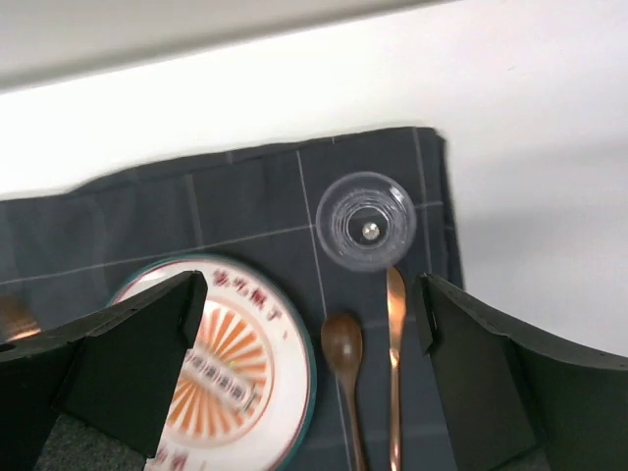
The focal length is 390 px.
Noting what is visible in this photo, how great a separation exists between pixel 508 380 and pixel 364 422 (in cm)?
26.1

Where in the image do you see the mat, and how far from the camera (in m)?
[245,211], 0.328 m

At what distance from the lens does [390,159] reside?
314 mm

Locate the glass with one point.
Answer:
[366, 234]

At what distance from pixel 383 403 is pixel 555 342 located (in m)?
0.25

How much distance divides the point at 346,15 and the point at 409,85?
0.273ft

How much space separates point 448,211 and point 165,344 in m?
0.25

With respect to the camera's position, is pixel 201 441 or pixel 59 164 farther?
pixel 59 164

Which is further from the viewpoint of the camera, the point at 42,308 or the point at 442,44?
the point at 42,308

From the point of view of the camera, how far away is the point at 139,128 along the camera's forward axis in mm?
351

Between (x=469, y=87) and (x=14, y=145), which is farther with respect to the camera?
(x=14, y=145)

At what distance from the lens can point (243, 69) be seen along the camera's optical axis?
1.114ft

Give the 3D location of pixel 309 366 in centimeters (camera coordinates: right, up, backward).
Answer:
(-1.0, -10.4, -29.8)

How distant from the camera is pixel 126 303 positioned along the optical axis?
109mm

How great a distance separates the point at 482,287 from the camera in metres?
0.30

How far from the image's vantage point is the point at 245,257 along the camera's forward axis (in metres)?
0.33

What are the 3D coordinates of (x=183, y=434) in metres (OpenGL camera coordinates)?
(-0.119, -0.172, -0.325)

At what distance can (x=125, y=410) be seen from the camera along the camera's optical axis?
0.319 feet

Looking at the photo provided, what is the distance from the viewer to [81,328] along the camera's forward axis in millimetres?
91
